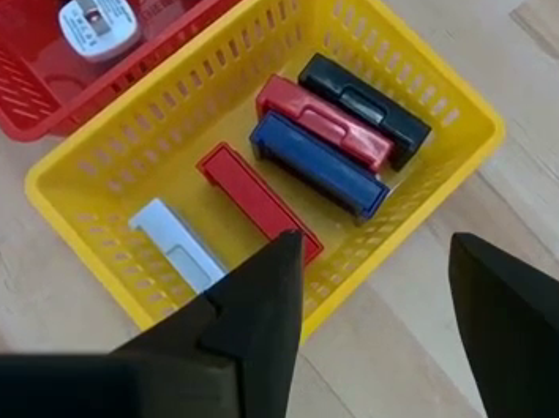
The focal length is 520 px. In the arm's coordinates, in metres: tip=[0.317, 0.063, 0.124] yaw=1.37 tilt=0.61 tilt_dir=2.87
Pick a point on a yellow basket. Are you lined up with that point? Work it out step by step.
Yellow basket: at (457, 101)
Spot straight below the gripper: (348, 272)
Gap right in the image ≈ 0.046 m
Gap up in the image ≈ 0.071 m
Image right, in the arm's axes = (cos(yaw), sin(yaw)) = (cos(1.37), sin(1.37)) = (0.199, 0.980)
Image up, in the arm's axes = (-sin(yaw), cos(yaw)) = (-0.980, 0.199)
Move = gap right × image right + gap up × image up = 0.046 × (0.199, 0.980) + 0.071 × (-0.980, 0.199) = (-0.060, 0.059) m
Target = tip + move = (0.317, 0.063) + (-0.060, 0.059) = (0.257, 0.122) m
Distance to move = √((-0.060)² + 0.059²) = 0.084 m
Lined up (within 0.02 m)? 0.084 ≥ 0.02, so no
